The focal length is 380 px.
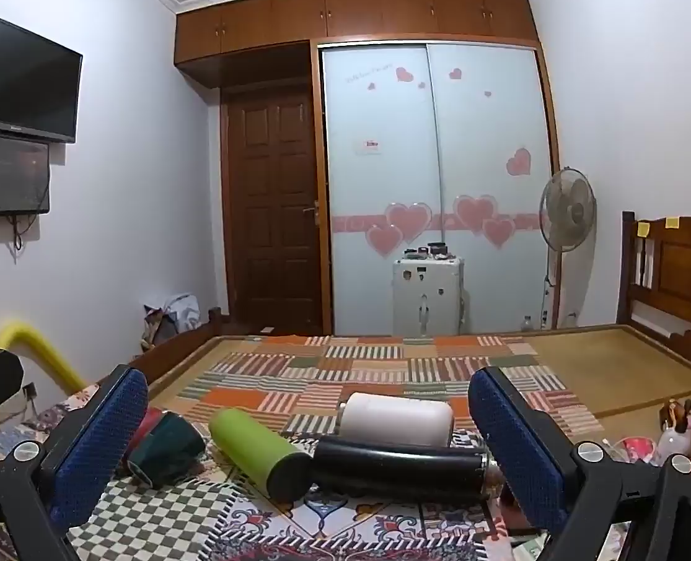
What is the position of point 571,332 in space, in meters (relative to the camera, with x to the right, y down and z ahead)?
(0.990, 0.234, 1.452)

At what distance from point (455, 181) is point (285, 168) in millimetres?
1344

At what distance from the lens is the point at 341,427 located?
44.3 centimetres

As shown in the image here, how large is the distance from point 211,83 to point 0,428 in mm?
2840

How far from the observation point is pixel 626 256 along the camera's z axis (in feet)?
4.577

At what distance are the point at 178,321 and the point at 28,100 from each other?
1.392 m

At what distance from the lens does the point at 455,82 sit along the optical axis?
2.106 meters

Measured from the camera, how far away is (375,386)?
1103 millimetres

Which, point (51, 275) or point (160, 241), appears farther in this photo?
point (160, 241)

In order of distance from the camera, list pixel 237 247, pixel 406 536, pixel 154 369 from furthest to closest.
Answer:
pixel 237 247
pixel 154 369
pixel 406 536

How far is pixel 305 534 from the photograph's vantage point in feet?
1.042

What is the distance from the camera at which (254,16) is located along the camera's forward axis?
6.876 ft

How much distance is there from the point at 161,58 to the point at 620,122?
269.8 cm

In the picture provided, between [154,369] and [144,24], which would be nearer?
[154,369]

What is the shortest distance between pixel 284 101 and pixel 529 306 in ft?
7.765

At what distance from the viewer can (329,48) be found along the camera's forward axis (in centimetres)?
215.0

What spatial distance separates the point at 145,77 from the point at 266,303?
1.940 m

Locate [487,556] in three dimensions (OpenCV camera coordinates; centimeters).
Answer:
(13.8, 25.4, 26.7)

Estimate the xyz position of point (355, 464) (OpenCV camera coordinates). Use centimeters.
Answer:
(1.4, 19.3, 37.0)

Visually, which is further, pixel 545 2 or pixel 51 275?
pixel 545 2

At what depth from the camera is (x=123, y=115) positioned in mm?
1702

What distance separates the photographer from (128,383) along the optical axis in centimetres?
9.2

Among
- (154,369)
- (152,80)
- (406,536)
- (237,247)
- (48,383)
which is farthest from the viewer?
(237,247)
